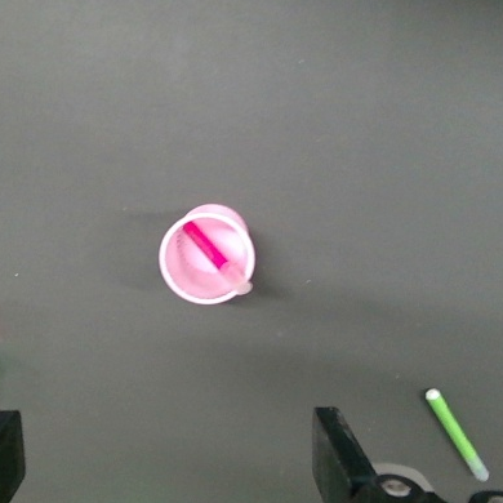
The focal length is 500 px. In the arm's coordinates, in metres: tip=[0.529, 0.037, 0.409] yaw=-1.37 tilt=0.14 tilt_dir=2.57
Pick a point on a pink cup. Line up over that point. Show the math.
Pink cup: at (194, 279)
Where the gripper would land: (226, 242)
Offset right in the picture ~ -0.033 m
Offset up in the picture ~ -0.033 m
Picture right, in the arm's axes = (cos(yaw), sin(yaw)) = (cos(-1.37), sin(-1.37)) = (0.199, -0.980)
Picture up, in the arm's axes = (-sin(yaw), cos(yaw)) = (0.980, 0.199)
Move = offset right * picture right + offset up * picture up = -0.033 * (0.199, -0.980) + (-0.033) * (0.980, 0.199) = (-0.039, 0.026) m
Goal = tip + move = (0.529, 0.037) + (-0.039, 0.026) = (0.490, 0.063) m
Length of the move = sqrt((-0.039)**2 + 0.026**2) = 0.047 m
Lined up to begin with (within 0.02 m)? 0.047 >= 0.02, so no
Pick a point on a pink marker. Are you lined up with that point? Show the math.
Pink marker: at (204, 244)
Where the gripper would land: (226, 242)
Offset right in the picture ~ -0.024 m
Offset up in the picture ~ 0.000 m
Picture right, in the arm's axes = (cos(yaw), sin(yaw)) = (cos(-1.37), sin(-1.37)) = (0.199, -0.980)
Picture up, in the arm's axes = (-sin(yaw), cos(yaw)) = (0.980, 0.199)
Move = offset right * picture right + offset up * picture up = -0.024 * (0.199, -0.980) + 0.000 * (0.980, 0.199) = (-0.005, 0.024) m
Goal = tip + move = (0.529, 0.037) + (-0.005, 0.024) = (0.524, 0.061) m
Length of the move = sqrt((-0.005)**2 + 0.024**2) = 0.025 m
Lined up (within 0.02 m)? 0.025 >= 0.02, so no
